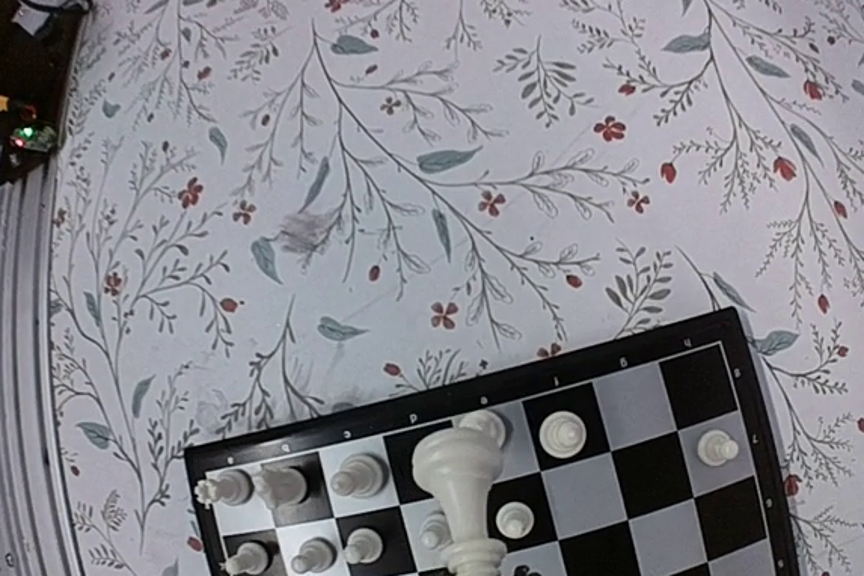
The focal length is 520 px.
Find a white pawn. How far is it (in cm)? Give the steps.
Location: (362, 477)
Opposite edges: (333, 475), (386, 475)
Apparent size = 386 - 333 = 53 px
True size ≈ 2.3 cm
Depth = focal length * true size / apparent size = 520 * 2.3 / 53 = 22.6 cm
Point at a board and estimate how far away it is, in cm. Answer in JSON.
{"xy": [661, 549], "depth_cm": 20.2}
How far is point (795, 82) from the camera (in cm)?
25.8
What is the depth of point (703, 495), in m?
0.205
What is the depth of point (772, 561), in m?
0.196
